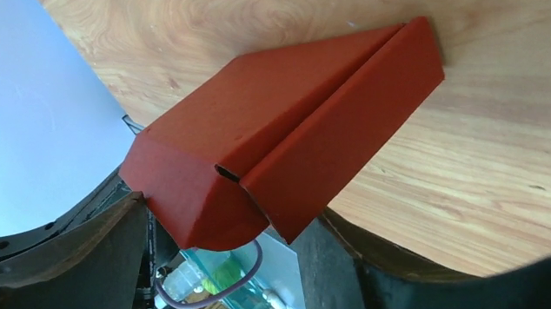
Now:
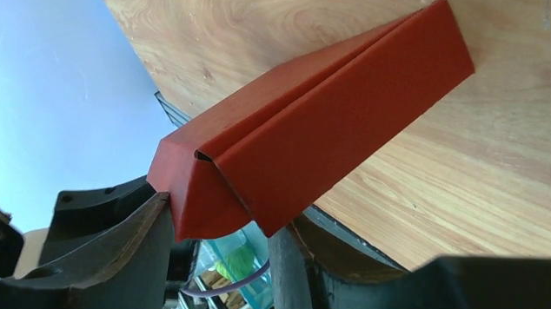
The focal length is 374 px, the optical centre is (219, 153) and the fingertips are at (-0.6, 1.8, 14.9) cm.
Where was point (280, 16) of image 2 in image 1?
[237, 9]
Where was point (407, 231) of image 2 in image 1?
[379, 198]
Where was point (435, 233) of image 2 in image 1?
[406, 193]
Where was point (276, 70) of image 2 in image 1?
[242, 65]
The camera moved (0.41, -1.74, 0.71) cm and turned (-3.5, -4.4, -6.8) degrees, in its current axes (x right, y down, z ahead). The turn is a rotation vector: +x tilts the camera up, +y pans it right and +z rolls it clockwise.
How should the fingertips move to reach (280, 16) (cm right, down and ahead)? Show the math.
In image 1: (237, 9)
Lens distortion: small
Corrected for the turn = (237, 9) rotated by (3.5, 4.4, 6.8) degrees = (286, -14)
Disparity in y = -14 − 16 = -30 px
Pixels from centre = -14 − 153 = -167 px
Depth = (focal length × move down − pixels from centre × move ahead) ÷ disparity = (374 × (-1.74) − (-167) × 0.71) ÷ (-30) = (-650.76 − (-118.57)) ÷ (-30) = -532.19 ÷ (-30) = 17.7 cm
Right of the camera = (x − centre x) × depth ÷ focal length = (280 − 219) × 17.7 ÷ 374 = 2.9 cm
Down from the camera = (y − centre y) × depth ÷ focal length = (16 − 153) × 17.7 ÷ 374 = -6.5 cm
From the fingertips = (right, down, depth) − fingertips = (2.9, -6.5, 17.7) − (-0.6, 1.8, 14.9) = (3.5, -8.3, 2.8) cm
Would the fingertips close on that exact spot? no
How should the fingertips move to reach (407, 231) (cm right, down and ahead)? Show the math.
In image 1: (379, 198)
Lens distortion: small
Corrected for the turn = (379, 198) rotated by (3.5, 4.4, 6.8) degrees = (407, 197)
Disparity in y = 197 − 231 = -34 px
Pixels from centre = 197 − 153 = 44 px
Depth = (focal length × move down − pixels from centre × move ahead) ÷ disparity = (374 × (-1.74) − 44 × 0.71) ÷ (-34) = (-650.76 − 31.24) ÷ (-34) = -682 ÷ (-34) = 20.1 cm
Right of the camera = (x − centre x) × depth ÷ focal length = (407 − 219) × 20.1 ÷ 374 = 10.1 cm
Down from the camera = (y − centre y) × depth ÷ focal length = (231 − 153) × 20.1 ÷ 374 = 4.2 cm
From the fingertips = (right, down, depth) − fingertips = (10.1, 4.2, 20.1) − (-0.6, 1.8, 14.9) = (10.7, 2.4, 5.2) cm
Would the fingertips close on that exact spot? no
